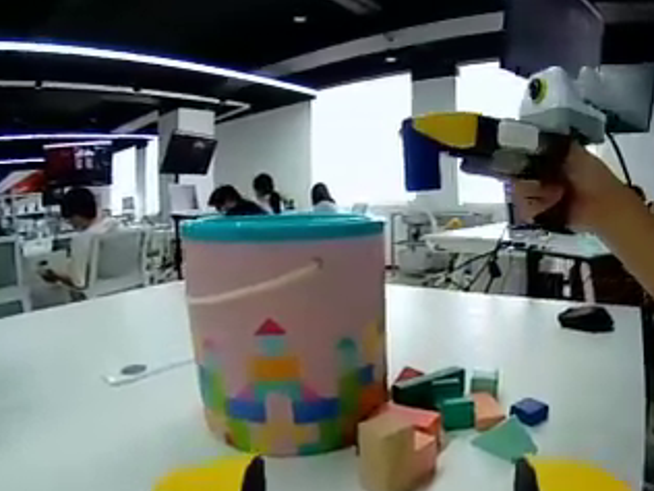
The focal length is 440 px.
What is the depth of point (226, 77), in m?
5.34
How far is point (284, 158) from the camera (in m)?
6.00
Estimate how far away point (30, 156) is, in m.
5.03
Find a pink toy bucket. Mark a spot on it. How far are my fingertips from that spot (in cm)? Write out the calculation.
Where the fingertips would meet: pixel (370, 439), depth ≈ 12.4 cm
Pink toy bucket: pixel (284, 332), depth ≈ 33.8 cm
Forward = object depth − fingertip depth = 33.8 − 12.4 = 21.4 cm
Right of the fingertips ≈ -7.3 cm
Down from the fingertips ≈ -0.2 cm
Total distance = √(forward² + right² + down²) = √(21.4² + (-7.3)² + (-0.2)²) = 22.6 cm
